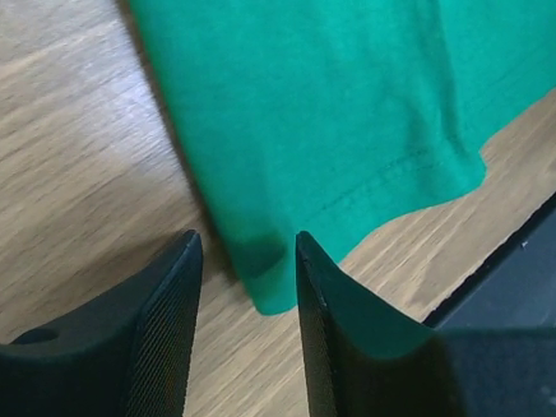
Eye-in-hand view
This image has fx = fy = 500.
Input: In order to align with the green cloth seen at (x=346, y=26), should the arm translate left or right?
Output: Right.
